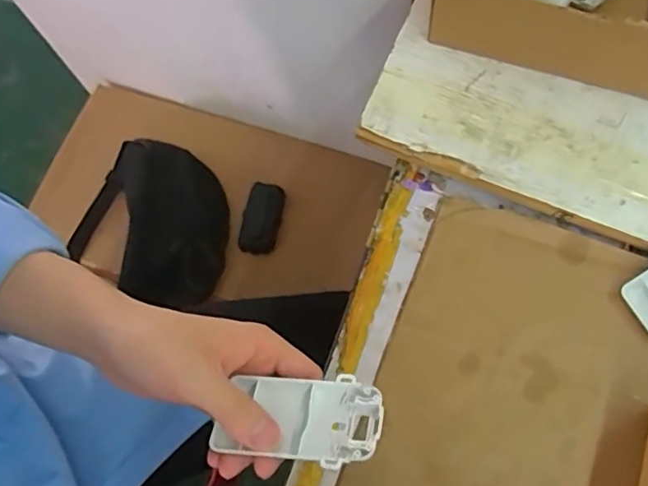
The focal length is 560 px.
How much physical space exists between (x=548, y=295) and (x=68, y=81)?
4.070 ft

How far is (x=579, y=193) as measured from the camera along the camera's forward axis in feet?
1.32

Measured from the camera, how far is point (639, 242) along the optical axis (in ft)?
1.29

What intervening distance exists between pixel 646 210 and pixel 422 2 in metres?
0.26

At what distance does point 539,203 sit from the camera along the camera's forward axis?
16.11 inches

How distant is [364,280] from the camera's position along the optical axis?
41.9 cm

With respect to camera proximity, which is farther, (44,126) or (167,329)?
(44,126)

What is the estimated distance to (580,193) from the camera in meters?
0.40

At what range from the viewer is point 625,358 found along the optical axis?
370 mm

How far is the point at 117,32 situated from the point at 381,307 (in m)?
0.58

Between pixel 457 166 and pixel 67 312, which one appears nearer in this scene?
pixel 67 312

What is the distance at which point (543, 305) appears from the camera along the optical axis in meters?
0.40

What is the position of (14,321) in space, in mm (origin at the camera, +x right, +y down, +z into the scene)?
(-178, 47, 364)

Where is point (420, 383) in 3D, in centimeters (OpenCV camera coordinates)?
(7.0, 10.0, 38.8)

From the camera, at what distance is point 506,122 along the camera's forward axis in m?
0.43

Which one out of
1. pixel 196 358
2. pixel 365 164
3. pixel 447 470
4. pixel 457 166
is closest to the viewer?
pixel 196 358

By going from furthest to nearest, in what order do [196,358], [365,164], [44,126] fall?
1. [44,126]
2. [365,164]
3. [196,358]

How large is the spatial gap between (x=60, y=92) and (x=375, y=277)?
1143mm

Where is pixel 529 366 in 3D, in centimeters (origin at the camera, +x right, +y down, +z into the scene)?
(14.9, 8.9, 38.1)

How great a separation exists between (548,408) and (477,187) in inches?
6.98

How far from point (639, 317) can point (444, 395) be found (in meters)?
0.15

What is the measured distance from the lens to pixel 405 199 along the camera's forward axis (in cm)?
44.2

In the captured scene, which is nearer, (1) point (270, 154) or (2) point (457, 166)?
(2) point (457, 166)
